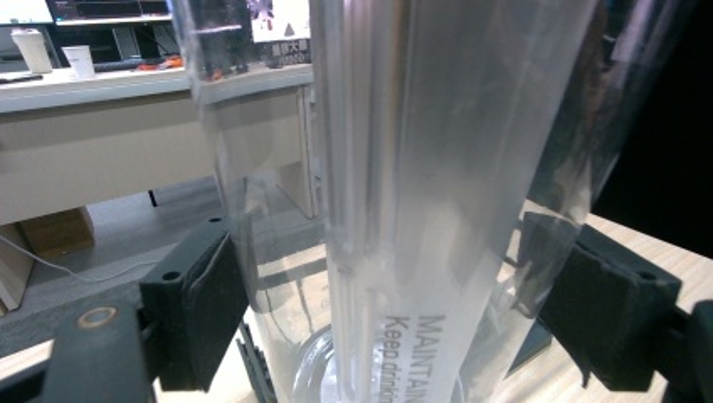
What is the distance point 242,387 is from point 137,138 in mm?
1290

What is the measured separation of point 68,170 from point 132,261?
457 mm

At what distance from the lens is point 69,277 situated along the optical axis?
1.419 metres

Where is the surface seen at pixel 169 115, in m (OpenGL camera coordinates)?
(-0.682, 0.316, -1.320)

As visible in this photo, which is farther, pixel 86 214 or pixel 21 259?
pixel 86 214

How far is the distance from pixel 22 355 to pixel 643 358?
0.449m

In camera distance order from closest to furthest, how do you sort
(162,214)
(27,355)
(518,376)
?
1. (518,376)
2. (27,355)
3. (162,214)

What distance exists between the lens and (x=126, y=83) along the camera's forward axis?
117.9cm

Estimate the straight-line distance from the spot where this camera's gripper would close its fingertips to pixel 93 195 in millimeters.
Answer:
1541

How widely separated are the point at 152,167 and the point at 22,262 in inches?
24.85

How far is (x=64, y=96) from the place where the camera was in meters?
1.116

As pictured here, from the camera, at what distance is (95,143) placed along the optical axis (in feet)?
4.069

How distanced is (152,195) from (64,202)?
2.284 ft

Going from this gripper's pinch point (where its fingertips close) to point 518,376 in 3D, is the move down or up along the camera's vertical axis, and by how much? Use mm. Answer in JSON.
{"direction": "down", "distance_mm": 130}

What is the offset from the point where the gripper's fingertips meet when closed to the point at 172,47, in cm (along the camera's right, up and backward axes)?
(-85.2, 71.3, -154.3)

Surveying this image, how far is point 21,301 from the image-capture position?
130.2 centimetres

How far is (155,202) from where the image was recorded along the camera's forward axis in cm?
195.6

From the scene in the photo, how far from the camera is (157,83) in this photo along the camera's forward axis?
122.1 cm

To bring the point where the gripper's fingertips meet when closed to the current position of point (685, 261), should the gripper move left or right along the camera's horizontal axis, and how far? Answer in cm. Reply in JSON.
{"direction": "right", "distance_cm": 35.3}

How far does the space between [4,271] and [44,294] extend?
0.476 ft

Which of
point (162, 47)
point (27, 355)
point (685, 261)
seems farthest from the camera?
point (162, 47)

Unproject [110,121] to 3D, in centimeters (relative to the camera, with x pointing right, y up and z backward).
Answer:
(-84.0, 27.4, -123.4)

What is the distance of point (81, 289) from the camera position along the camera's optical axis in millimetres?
1360

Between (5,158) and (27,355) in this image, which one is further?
(5,158)

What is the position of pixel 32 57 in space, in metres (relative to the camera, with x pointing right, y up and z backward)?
(-1.203, 0.535, -1.347)

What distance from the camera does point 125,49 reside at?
3.253m

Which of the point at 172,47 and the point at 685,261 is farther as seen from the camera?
the point at 172,47
